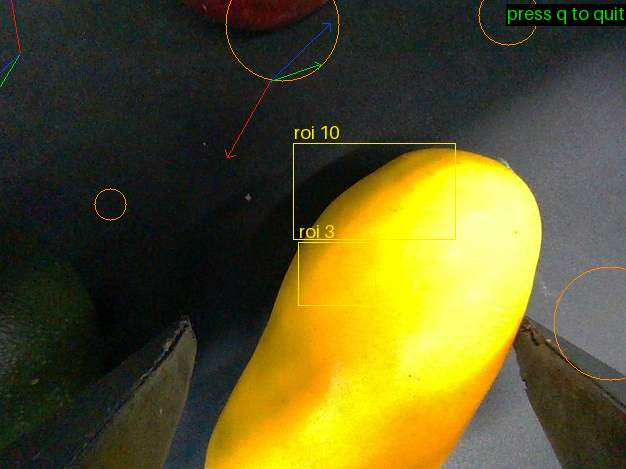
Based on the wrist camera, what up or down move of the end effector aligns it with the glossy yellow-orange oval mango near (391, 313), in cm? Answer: The glossy yellow-orange oval mango near (391, 313) is 1.3 cm up.
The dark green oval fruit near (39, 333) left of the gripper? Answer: Yep
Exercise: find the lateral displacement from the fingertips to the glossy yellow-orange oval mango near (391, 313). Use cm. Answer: My estimate is 0.9 cm to the right.
